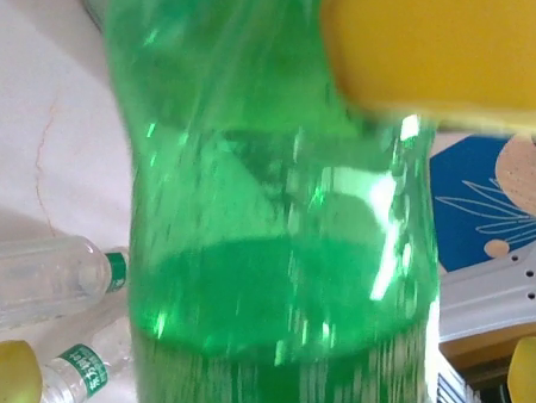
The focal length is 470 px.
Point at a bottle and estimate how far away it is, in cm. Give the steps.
Pixel: (80, 372)
Edge pixels: (66, 351), (99, 390)
Size in pixels = sqrt((99 - 66)**2 + (390 - 351)**2) = 51 px
True size ~ 3.8 cm
Depth = focal length * true size / size in pixels = 470 * 3.8 / 51 = 35.0 cm
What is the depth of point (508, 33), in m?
0.052
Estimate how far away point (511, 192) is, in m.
0.650
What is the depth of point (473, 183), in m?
0.664
